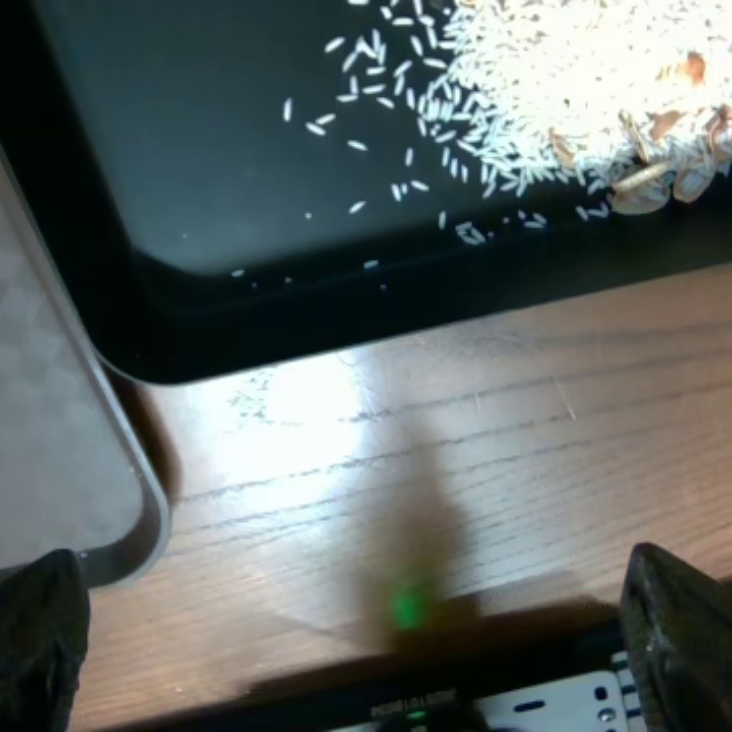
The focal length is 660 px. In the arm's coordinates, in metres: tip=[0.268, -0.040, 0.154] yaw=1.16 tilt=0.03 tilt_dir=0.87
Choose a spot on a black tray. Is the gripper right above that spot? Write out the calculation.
Black tray: pixel (133, 90)
Spot straight below the gripper: (329, 265)
Gap right in the image ~ -0.065 m
Gap up in the image ~ 0.061 m
Image right, in the arm's axes = (cos(yaw), sin(yaw)) = (cos(1.16), sin(1.16)) = (0.399, 0.917)
Image up, in the arm's axes = (-sin(yaw), cos(yaw)) = (-0.917, 0.399)
Move = gap right * image right + gap up * image up = -0.065 * (0.399, 0.917) + 0.061 * (-0.917, 0.399) = (-0.082, -0.035) m
Target = tip + move = (0.268, -0.040) + (-0.082, -0.035) = (0.186, -0.075) m
Distance to move = sqrt((-0.082)**2 + (-0.035)**2) = 0.089 m
Lined up (within 0.02 m)? 0.089 >= 0.02, so no
